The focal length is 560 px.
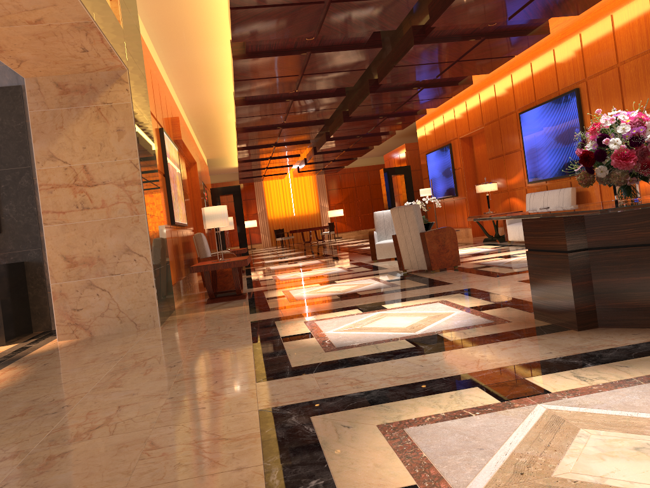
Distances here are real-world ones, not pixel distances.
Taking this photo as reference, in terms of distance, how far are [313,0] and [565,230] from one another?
398 cm

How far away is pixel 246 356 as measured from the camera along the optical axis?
13.0 feet

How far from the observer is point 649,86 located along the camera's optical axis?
7926mm

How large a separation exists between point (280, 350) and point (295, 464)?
77.7 inches

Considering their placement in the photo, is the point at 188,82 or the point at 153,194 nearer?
the point at 153,194

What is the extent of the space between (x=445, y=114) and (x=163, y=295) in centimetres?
1107

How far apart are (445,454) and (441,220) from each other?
15153mm

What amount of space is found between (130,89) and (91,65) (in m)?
0.45

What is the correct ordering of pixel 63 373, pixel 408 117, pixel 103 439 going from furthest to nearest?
1. pixel 408 117
2. pixel 63 373
3. pixel 103 439

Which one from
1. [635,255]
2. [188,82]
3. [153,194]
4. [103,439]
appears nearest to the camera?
[103,439]

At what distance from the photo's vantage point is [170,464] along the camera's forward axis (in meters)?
2.19

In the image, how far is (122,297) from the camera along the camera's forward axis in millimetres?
5890

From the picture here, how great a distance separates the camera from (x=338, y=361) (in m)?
3.46

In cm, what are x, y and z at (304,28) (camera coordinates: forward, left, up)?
(697, 26, 239)

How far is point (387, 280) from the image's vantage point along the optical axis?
749 centimetres

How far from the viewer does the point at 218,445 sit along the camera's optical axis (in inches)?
91.6

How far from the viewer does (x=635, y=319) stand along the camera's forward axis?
11.0 ft

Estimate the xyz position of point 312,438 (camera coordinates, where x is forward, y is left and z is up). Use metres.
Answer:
(2.28, 0.05, -0.88)

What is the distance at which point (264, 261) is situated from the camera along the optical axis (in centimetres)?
1624

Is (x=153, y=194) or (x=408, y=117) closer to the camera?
(x=153, y=194)

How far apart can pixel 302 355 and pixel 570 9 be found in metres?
6.34

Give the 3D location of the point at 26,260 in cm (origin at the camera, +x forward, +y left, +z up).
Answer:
(674, 358, -47)
